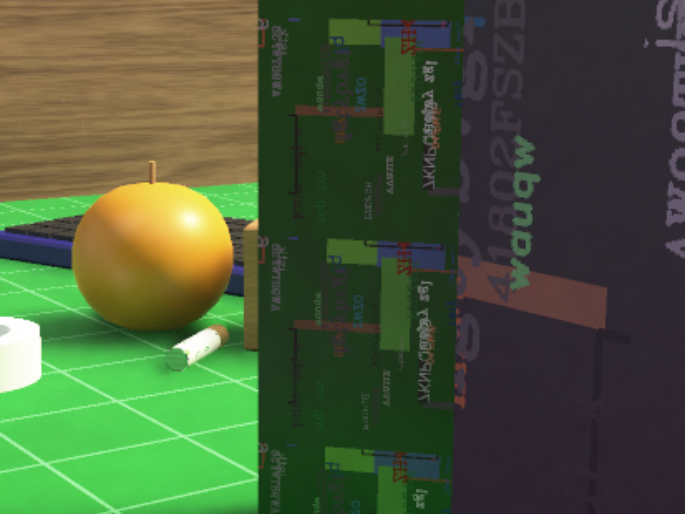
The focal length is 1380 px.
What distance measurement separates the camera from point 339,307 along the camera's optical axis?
37.2cm

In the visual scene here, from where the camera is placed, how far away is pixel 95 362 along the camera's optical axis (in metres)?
0.586

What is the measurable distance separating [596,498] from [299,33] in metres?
0.171

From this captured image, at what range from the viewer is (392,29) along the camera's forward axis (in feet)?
1.167

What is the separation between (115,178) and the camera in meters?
1.083

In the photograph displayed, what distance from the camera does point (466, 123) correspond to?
0.808ft

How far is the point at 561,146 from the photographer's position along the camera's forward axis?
0.229 meters

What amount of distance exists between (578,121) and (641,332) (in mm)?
36

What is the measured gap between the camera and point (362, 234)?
367mm

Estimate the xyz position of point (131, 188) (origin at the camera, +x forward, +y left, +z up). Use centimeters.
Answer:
(62.8, 9.5, 3.1)

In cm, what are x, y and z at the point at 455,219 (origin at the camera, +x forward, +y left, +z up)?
(36.1, -3.0, 1.0)

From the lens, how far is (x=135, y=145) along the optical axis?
3.571ft
